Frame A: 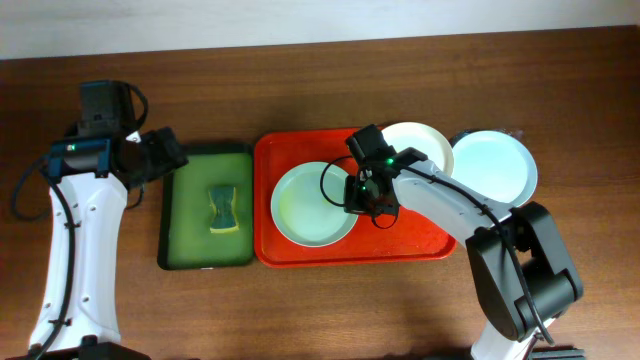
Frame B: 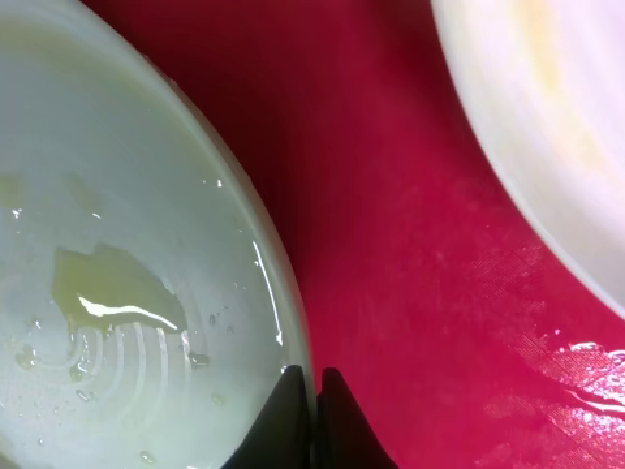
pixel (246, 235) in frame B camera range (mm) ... 97
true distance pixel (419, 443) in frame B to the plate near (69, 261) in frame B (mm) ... 108
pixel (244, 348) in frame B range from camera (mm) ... 105
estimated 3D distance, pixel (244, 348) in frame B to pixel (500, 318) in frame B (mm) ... 63
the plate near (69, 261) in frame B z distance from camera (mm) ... 110
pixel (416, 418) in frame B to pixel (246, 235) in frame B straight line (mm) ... 69
